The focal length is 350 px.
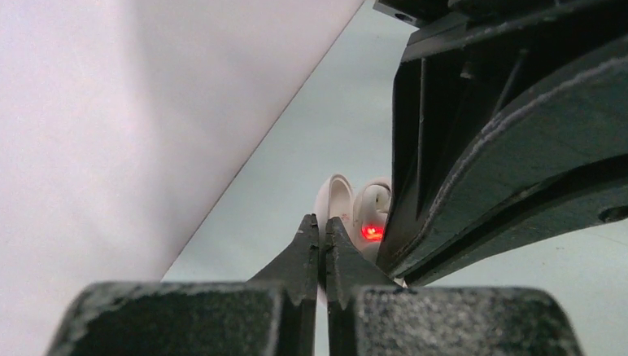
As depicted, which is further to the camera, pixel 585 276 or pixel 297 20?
pixel 297 20

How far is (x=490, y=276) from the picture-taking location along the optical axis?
402mm

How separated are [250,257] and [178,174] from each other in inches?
7.34

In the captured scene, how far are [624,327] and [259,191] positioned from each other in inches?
20.29

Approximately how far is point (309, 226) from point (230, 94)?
1.783 feet

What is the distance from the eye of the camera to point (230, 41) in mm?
599

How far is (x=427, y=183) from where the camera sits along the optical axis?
4.30 inches

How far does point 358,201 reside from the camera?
15.6 cm

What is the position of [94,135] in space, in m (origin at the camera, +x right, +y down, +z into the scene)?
(-0.301, -0.058, 0.488)

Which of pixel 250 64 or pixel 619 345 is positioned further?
pixel 250 64

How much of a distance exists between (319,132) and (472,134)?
1.836 ft

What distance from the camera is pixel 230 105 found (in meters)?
0.63

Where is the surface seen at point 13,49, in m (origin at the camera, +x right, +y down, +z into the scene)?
(-0.338, -0.145, 0.405)

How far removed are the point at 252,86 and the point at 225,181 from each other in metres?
0.18

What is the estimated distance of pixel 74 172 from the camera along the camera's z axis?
18.98 inches

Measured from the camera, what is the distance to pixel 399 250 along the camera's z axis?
0.12 m

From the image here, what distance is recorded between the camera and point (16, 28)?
0.40m

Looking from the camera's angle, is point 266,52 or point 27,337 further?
point 266,52

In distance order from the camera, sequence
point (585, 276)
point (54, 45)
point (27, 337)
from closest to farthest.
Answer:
1. point (585, 276)
2. point (54, 45)
3. point (27, 337)

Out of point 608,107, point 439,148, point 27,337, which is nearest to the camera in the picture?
point 608,107

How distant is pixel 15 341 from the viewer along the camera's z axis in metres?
0.49

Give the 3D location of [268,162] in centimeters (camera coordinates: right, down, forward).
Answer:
(-8.4, -2.9, 65.8)

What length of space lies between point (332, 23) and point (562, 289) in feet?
2.13
